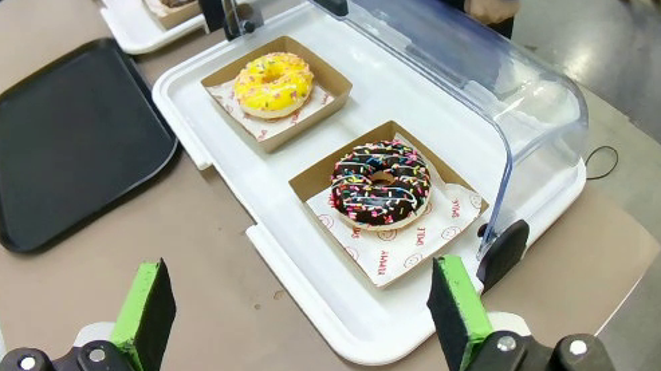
If a crop mistakenly cut the black tray located at (x=77, y=137) out of the photo, which half was kept, left or right?
Answer: right
In a selfie-style mirrored version of this photo, is the black tray located at (x=77, y=137) on the left side?
Answer: no
